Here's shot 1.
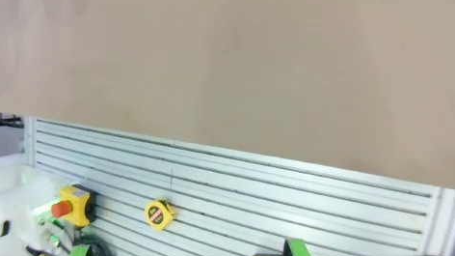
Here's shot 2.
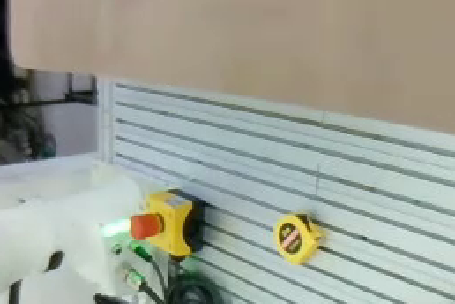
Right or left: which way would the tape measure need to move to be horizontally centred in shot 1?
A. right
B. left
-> A
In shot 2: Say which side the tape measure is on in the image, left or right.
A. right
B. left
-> A
